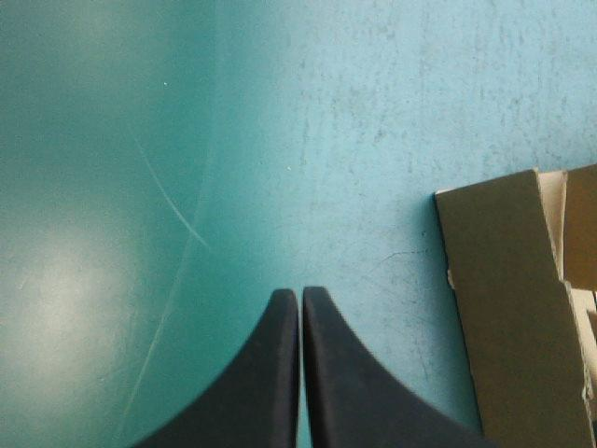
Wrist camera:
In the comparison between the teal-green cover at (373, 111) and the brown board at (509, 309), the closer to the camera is the brown board.
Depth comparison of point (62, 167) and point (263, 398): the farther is point (62, 167).
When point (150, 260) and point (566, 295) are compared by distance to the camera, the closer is point (566, 295).
